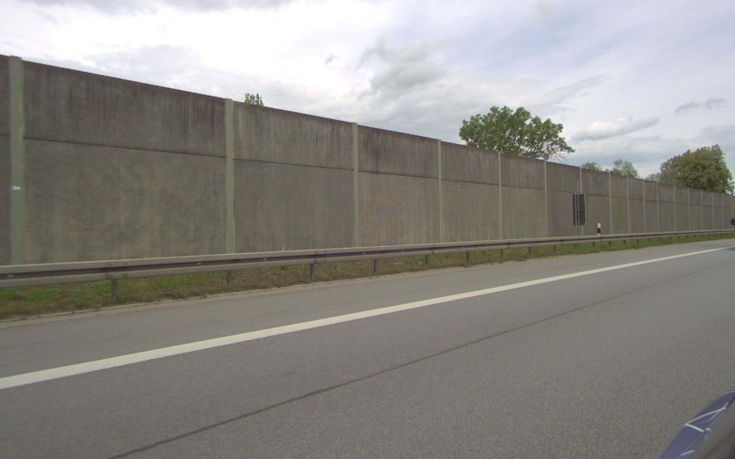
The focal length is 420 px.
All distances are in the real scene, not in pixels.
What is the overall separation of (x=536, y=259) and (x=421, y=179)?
5.06 m

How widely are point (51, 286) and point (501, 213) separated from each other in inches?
608

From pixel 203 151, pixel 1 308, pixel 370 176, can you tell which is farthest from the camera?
pixel 370 176

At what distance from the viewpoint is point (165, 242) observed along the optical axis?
30.1 feet

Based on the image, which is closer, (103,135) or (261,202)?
(103,135)

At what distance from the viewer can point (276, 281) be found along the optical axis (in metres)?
9.04

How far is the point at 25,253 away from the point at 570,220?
72.8ft

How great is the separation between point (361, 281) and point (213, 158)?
449 centimetres

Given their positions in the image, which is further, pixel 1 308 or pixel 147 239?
pixel 147 239

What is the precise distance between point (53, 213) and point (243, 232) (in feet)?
12.5

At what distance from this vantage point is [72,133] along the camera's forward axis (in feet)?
26.4

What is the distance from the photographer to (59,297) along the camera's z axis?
6554 mm

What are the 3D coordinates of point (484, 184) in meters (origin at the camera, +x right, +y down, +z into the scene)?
(4.75, -1.78, 17.10)

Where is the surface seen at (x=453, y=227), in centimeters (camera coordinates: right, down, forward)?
(321, -7, 1580)

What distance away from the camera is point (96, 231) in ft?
27.4

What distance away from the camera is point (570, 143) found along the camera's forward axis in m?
49.6

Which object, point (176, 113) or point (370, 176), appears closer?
point (176, 113)

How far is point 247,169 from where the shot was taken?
412 inches

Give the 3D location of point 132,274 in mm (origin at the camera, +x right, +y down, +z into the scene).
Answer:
(-3904, 715, 6932)

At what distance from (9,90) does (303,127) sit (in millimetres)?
6259

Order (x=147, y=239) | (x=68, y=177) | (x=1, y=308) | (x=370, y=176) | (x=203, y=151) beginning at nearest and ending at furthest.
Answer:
1. (x=1, y=308)
2. (x=68, y=177)
3. (x=147, y=239)
4. (x=203, y=151)
5. (x=370, y=176)

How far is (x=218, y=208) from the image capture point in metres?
9.97

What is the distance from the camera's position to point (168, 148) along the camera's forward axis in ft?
30.3
